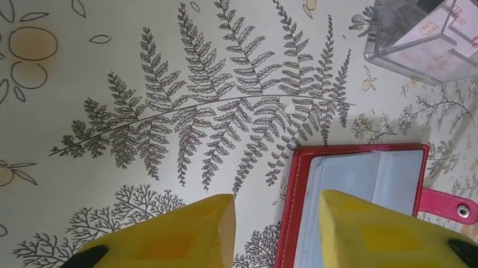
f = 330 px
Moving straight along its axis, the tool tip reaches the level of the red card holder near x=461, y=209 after 5.2 inches.
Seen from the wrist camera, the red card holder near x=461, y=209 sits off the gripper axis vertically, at 5.5 inches down.
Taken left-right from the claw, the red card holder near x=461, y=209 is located 6.2 inches to the right.
